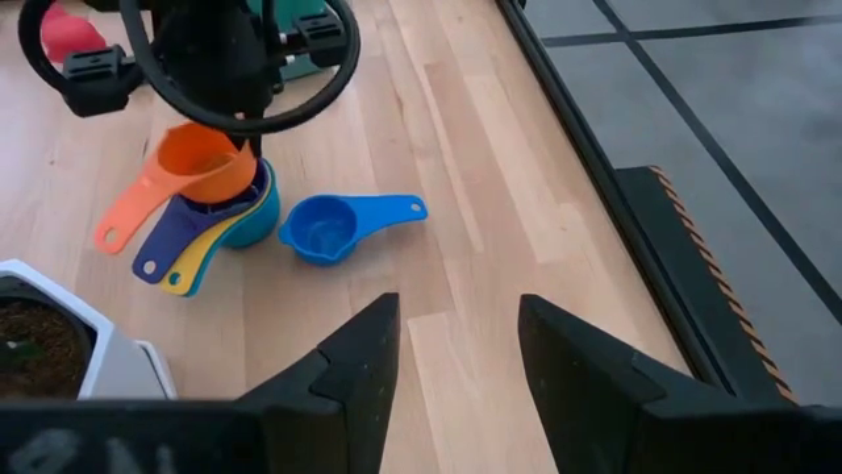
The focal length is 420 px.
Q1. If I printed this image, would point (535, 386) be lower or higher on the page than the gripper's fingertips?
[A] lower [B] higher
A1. [A] lower

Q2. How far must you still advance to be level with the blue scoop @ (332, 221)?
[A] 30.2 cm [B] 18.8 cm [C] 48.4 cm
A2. [A] 30.2 cm

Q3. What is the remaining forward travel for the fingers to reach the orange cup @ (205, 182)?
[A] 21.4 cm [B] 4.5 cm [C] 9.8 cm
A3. [A] 21.4 cm

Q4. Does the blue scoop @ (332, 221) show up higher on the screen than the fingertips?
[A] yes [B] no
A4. [A] yes

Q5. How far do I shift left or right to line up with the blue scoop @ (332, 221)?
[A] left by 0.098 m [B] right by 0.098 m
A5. [A] left by 0.098 m

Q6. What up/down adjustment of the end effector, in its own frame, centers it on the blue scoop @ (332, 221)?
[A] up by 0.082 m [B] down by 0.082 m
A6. [B] down by 0.082 m

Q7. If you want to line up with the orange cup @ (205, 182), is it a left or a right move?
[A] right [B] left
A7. [B] left

